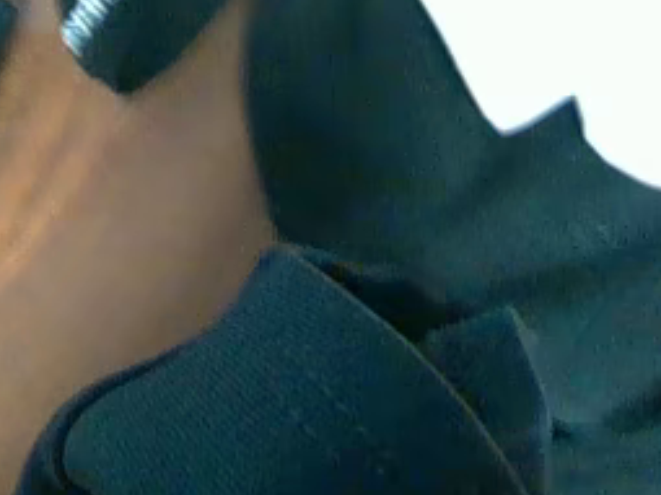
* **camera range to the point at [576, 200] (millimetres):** 256
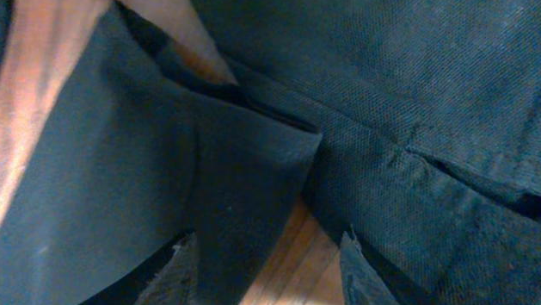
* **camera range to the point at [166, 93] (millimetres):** 114
